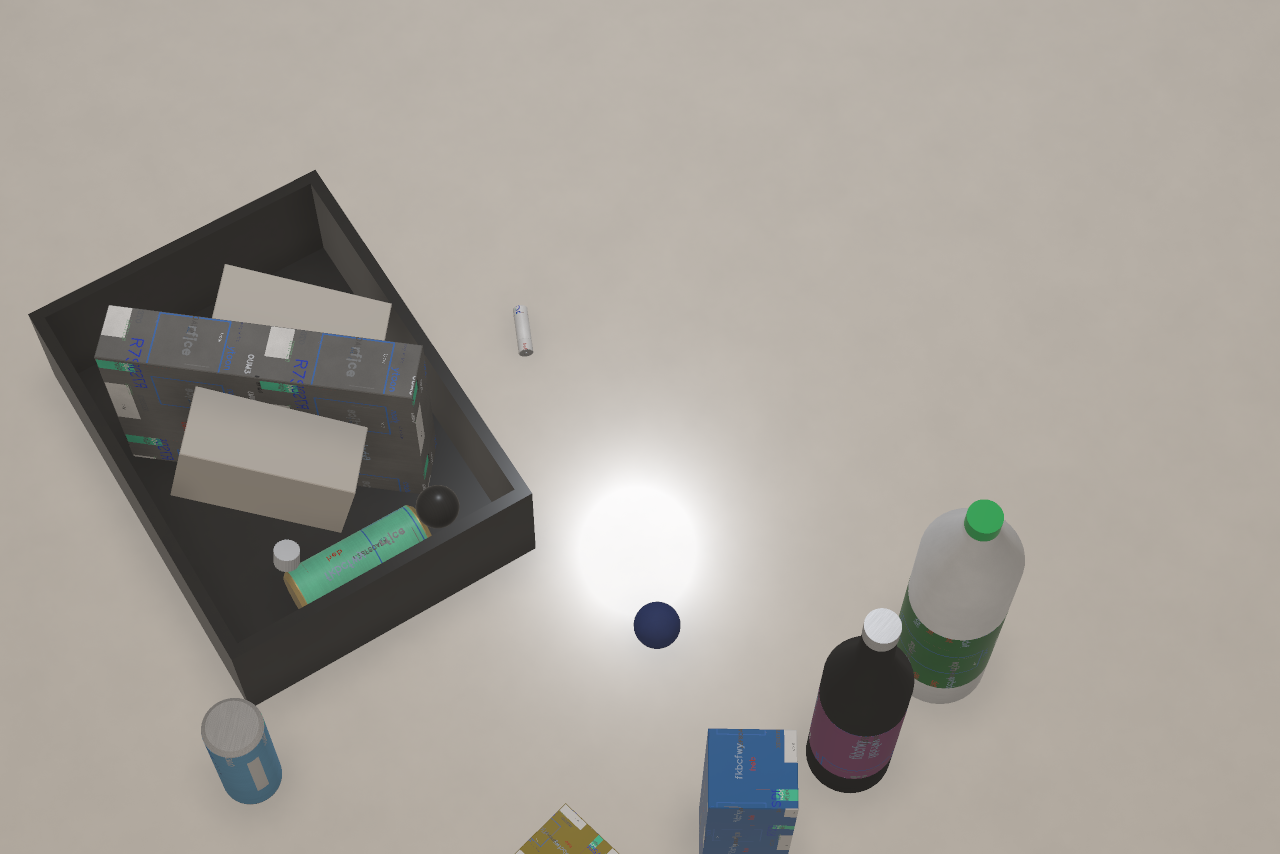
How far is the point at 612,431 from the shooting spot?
228.6 centimetres

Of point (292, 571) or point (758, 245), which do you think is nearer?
point (292, 571)

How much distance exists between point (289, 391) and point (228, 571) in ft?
0.706

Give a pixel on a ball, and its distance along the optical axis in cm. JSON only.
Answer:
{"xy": [657, 625], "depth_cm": 215.2}

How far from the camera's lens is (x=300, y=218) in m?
2.305

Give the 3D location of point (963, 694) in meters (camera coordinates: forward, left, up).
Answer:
(2.158, -0.292, -0.241)

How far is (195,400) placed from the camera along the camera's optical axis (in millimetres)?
2104

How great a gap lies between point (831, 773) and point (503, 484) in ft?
1.278

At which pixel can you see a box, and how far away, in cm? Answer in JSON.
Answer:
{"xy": [273, 373], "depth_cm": 208.3}

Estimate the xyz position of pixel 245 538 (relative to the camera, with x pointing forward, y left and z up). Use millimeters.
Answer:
(2227, 367, -104)

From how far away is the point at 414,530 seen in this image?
2176mm

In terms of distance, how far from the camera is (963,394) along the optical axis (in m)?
2.309

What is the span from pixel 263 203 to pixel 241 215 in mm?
24

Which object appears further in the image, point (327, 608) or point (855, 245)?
point (855, 245)

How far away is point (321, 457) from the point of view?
83.07 inches

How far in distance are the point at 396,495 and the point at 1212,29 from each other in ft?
3.258

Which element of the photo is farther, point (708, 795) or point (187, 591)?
point (187, 591)

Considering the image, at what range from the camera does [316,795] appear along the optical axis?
2.119 meters

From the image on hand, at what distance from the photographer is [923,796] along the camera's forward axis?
2126mm
